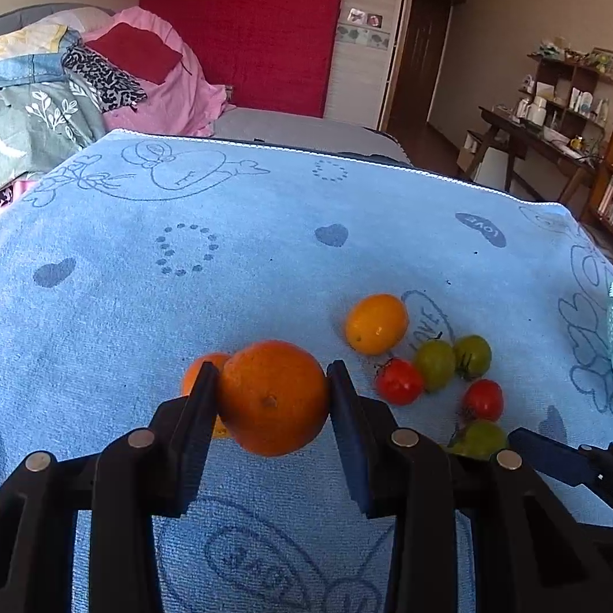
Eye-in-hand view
Q1. Suppose the blue cloth @ 149,254 and a cup placed at the exact middle of the image trade positions. Which way does the blue cloth @ 149,254 travel, right or left?
A. left B. right
A1. B. right

Q2. Would cropping away the right half of this picture keep the red tomato @ 399,384 in view?
A. no B. yes
A2. A. no

Q3. A vertical line starts at the photo's centre and slides sideways. To cross the red tomato @ 399,384 before reaching a side edge, which way should it slide, left or right?
A. left B. right
A3. B. right

Q4. Suppose the orange @ 271,384 were placed in the red tomato @ 399,384's spot. Would it appear larger in the camera image than it does now?
A. yes B. no
A4. B. no

